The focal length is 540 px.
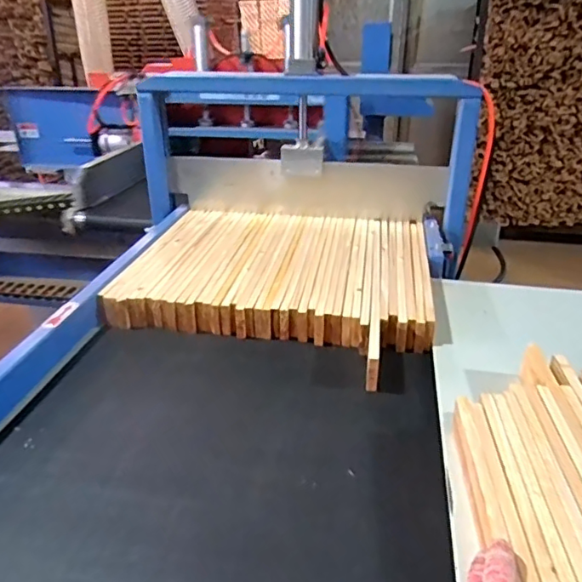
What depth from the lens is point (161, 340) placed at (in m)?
0.933

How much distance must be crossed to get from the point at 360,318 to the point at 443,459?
0.938 feet

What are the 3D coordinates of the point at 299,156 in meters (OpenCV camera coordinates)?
(0.021, -0.319, 1.277)

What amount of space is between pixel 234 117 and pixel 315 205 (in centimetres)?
91.9

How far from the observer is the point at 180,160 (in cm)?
134.4

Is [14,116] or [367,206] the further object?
[14,116]

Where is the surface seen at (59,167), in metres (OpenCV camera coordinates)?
(-1.048, -0.561, 2.433)

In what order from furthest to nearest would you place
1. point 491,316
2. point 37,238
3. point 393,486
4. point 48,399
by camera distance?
1. point 37,238
2. point 491,316
3. point 48,399
4. point 393,486

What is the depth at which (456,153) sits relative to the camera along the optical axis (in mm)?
1194

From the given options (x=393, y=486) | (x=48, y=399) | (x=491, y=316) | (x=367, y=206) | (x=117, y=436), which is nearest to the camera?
(x=393, y=486)

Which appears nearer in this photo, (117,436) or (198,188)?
(117,436)

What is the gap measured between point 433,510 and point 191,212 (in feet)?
3.251

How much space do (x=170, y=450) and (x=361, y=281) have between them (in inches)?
19.26

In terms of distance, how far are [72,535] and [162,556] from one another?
0.350 ft

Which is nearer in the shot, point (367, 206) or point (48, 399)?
point (48, 399)

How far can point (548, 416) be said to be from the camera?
649mm

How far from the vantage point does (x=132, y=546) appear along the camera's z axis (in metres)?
0.576

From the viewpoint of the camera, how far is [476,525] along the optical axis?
550 millimetres

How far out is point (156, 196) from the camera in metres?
1.368

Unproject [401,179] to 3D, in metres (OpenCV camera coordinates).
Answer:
(0.265, -0.267, 1.292)

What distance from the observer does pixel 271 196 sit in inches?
53.58

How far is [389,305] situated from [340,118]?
1194 mm

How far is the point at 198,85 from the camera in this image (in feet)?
4.212
